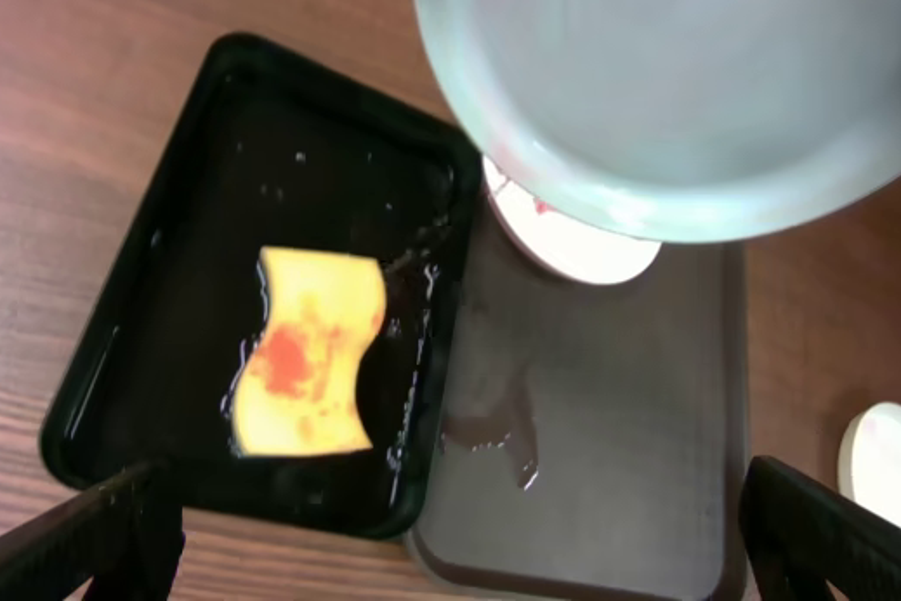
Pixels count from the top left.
To retreat from the yellow sponge, should a gripper at the image's centre head left or right in the picture?
right

In the camera image, does the yellow sponge fail to be on the gripper's right?
yes

